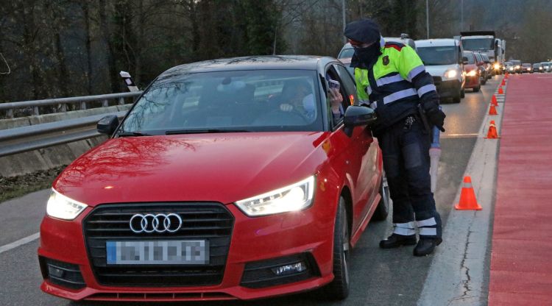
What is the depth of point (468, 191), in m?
7.535
